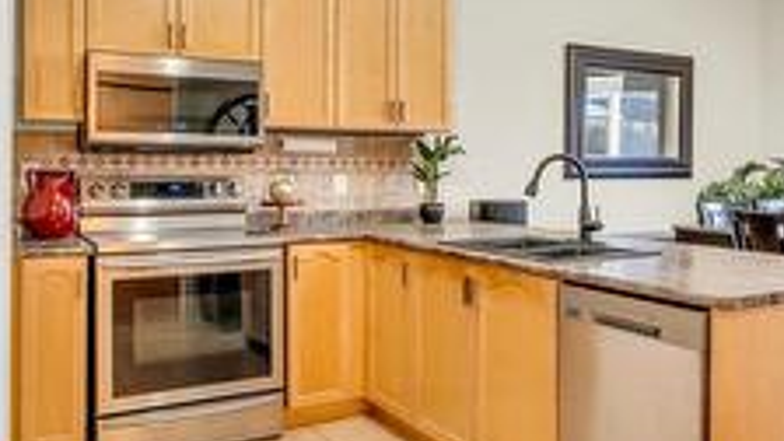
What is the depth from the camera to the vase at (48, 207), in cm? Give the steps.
Edges: (48, 166), (48, 240)
True size across the view ≈ 30.6 cm
Apparent size = 240 − 166 = 74 px
Focal length ≈ 820 px
Distance = focal length × true size / apparent size = 820 × 30.6 / 74 = 339.1 cm
